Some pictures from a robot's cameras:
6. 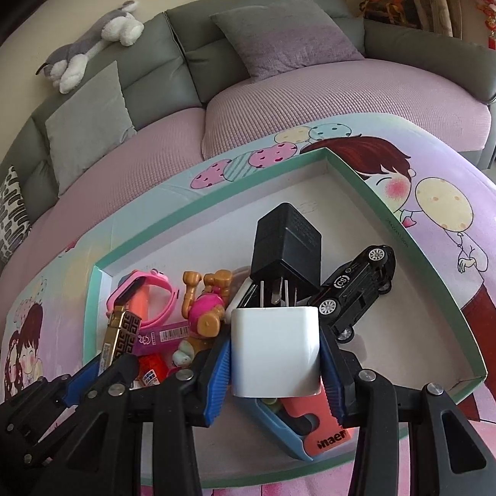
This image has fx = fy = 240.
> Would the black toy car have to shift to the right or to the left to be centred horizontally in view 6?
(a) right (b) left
(b)
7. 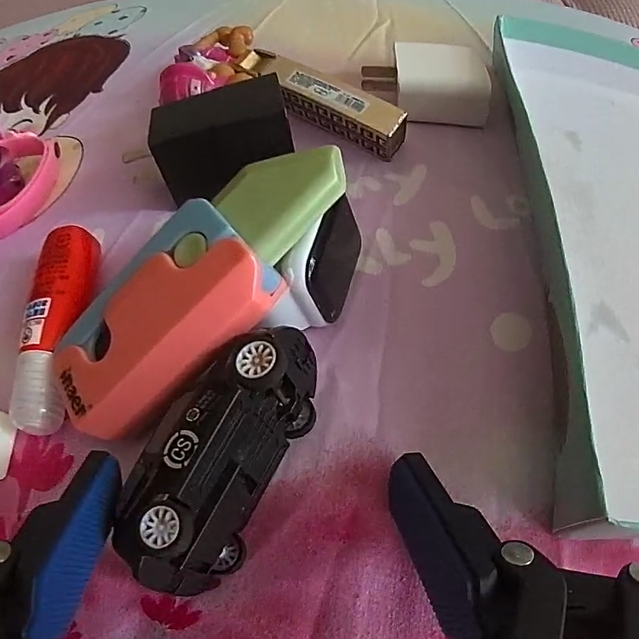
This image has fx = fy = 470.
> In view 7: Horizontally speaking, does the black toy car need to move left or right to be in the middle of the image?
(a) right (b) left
(a)
